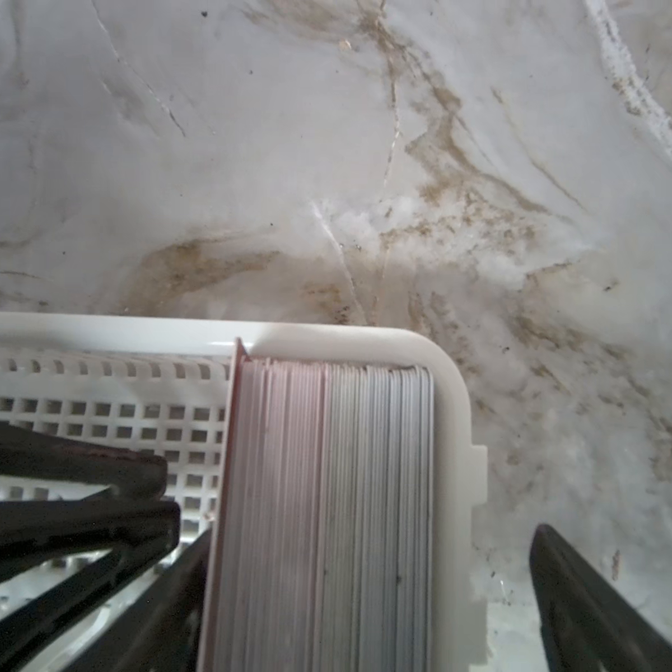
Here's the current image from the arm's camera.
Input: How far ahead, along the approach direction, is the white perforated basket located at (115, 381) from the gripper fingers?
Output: 5.7 cm
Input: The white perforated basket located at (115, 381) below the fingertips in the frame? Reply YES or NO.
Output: NO
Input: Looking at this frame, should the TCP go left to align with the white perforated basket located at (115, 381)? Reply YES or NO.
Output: YES
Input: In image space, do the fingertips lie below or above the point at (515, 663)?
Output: above
